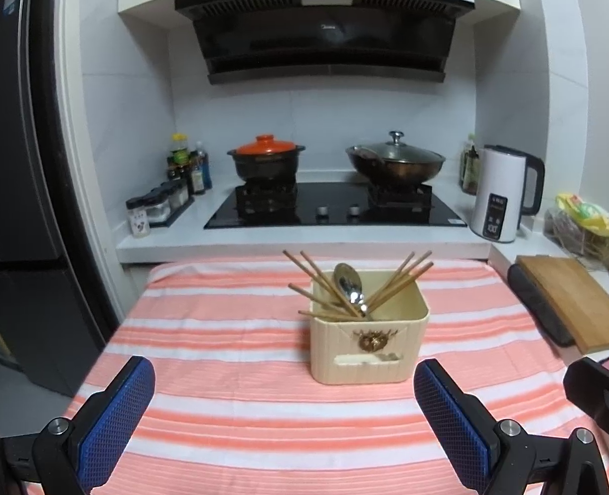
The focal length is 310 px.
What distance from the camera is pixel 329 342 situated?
1.266ft

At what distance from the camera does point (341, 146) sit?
1.187 meters

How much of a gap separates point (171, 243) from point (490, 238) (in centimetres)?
83.3

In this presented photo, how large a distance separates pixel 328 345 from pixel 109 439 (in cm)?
34.5

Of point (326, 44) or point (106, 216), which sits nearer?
point (106, 216)

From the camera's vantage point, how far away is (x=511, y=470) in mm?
46

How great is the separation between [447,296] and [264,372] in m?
0.407

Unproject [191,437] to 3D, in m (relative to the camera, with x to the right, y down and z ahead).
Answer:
(-0.147, 0.251, 0.336)

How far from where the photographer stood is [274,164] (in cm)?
90.4

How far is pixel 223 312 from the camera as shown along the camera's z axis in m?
0.583

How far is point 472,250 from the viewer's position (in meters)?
0.718

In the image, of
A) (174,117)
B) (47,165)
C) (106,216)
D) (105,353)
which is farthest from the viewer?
(174,117)

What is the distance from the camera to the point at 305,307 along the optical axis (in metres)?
0.591

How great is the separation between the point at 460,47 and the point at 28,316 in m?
2.031

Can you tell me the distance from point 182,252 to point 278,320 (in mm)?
346

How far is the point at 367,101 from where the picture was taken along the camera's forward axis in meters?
1.097

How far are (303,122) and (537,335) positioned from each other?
1.048 m

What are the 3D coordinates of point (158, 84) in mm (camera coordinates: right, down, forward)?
(-530, -627, 957)

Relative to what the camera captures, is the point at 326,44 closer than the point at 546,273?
No

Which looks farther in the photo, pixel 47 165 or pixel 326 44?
pixel 326 44

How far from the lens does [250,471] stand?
0.299m

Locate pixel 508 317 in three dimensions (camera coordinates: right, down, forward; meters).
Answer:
(0.414, 0.131, 0.516)

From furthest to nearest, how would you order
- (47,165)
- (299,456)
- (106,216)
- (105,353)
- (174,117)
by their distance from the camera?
1. (174,117)
2. (106,216)
3. (47,165)
4. (105,353)
5. (299,456)
